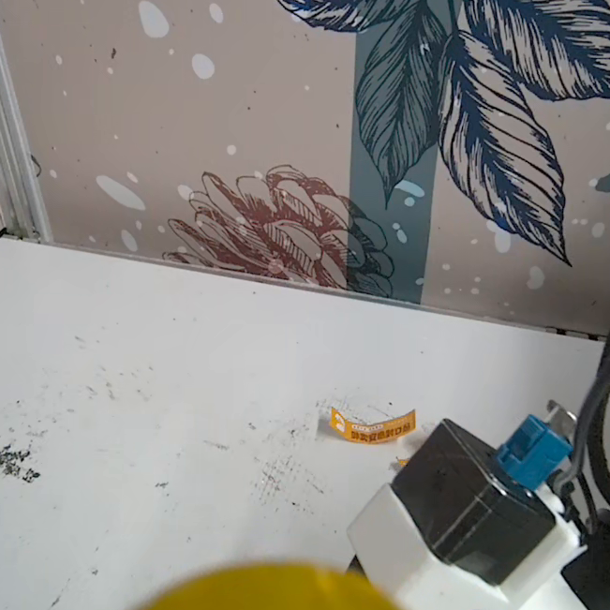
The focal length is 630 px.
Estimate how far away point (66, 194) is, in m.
0.793
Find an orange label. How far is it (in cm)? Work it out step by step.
Pixel: (370, 434)
Opposite edges: (331, 425), (415, 428)
Span in pixels = sqrt((415 - 331)^2 + (428 - 425)^2) = 84 px
True span: about 6.8 cm
Distance from the camera = focal length * true span / span in pixels = 630 * 6.8 / 84 = 51.0 cm
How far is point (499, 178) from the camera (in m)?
0.600
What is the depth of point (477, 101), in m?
0.562
